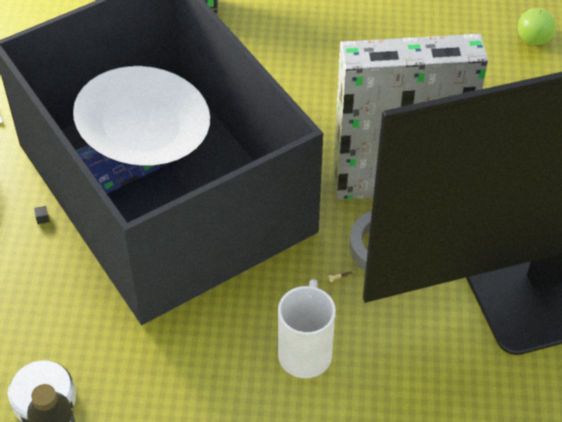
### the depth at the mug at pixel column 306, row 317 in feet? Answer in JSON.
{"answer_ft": 5.0}

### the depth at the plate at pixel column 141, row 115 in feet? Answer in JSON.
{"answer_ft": 5.4}

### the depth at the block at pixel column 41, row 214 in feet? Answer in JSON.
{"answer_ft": 5.5}

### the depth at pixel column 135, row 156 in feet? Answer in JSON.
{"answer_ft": 5.2}

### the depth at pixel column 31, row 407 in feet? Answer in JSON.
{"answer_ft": 4.5}

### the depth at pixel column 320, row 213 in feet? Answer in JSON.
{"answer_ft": 5.6}

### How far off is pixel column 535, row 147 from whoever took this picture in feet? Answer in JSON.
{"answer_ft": 4.3}

